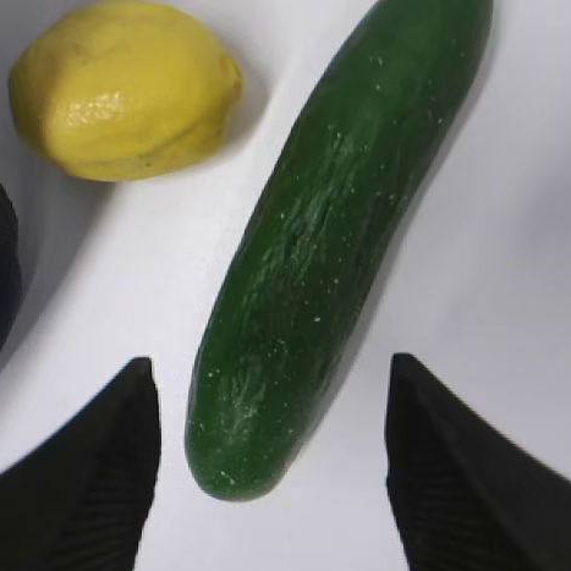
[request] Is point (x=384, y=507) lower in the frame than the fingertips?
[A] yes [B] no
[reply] A
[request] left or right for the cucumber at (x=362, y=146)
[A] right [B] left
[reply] A
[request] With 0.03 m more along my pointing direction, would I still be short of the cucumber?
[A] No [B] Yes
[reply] B
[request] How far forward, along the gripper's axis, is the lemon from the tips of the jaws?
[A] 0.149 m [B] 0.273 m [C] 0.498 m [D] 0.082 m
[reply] D
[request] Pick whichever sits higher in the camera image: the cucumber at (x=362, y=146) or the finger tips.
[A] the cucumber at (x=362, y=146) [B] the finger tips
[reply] A
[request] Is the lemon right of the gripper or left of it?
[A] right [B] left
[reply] B
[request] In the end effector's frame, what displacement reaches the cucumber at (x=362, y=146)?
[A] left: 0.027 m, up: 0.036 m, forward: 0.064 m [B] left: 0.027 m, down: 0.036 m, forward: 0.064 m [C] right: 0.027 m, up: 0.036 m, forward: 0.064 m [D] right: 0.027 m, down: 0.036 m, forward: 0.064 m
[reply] C
